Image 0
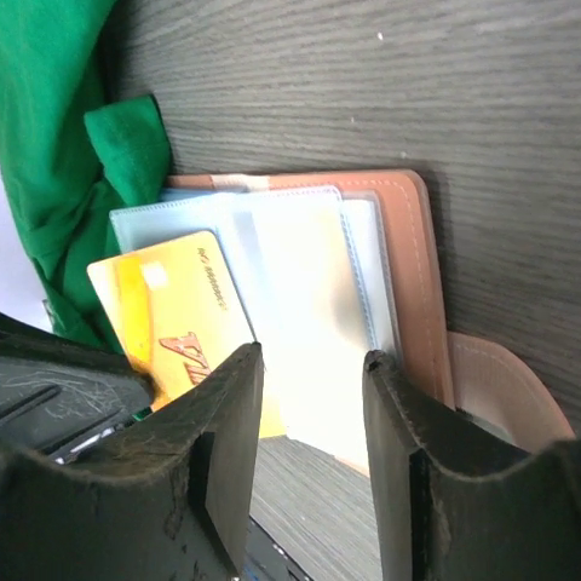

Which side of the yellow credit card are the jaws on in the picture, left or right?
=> right
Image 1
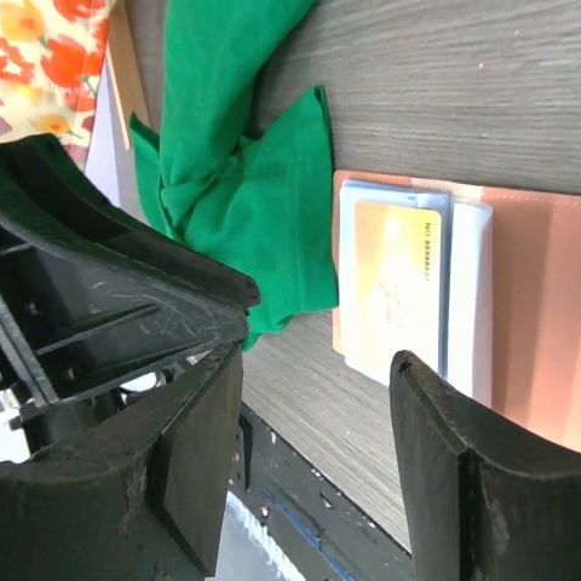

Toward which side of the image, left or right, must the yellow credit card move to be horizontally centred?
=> left
